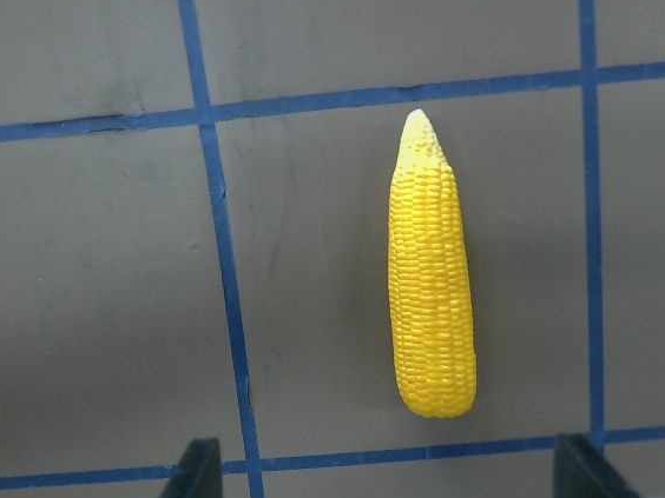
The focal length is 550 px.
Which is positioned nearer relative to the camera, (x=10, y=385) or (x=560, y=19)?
(x=560, y=19)

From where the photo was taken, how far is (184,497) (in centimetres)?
11.6

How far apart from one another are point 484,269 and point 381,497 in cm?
17.5

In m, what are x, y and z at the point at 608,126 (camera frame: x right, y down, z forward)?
(0.170, -0.076, 0.333)

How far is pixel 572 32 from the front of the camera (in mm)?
325

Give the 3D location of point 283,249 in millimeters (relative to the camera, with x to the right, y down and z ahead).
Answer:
(-32, 0, 353)

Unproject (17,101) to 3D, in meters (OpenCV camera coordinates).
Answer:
(-0.196, -0.092, 0.342)

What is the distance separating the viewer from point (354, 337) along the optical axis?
1.184 ft

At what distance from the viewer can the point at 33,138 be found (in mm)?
346

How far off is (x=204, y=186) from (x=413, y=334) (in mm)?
159

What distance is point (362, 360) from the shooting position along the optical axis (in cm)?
36.4

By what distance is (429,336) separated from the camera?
0.311 m

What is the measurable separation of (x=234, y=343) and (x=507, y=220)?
195mm

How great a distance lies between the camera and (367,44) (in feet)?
1.083

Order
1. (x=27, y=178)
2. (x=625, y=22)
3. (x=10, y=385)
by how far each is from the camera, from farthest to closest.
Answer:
(x=10, y=385) > (x=27, y=178) > (x=625, y=22)

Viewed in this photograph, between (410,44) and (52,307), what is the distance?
0.286 meters

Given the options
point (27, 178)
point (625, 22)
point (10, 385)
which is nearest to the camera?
point (625, 22)

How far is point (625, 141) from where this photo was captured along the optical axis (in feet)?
1.097

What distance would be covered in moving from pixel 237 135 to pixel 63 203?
12.1 cm

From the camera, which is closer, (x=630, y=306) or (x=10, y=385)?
(x=630, y=306)

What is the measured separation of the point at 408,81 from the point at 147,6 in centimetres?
16.4

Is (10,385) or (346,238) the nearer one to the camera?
(346,238)

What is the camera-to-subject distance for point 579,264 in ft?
1.142
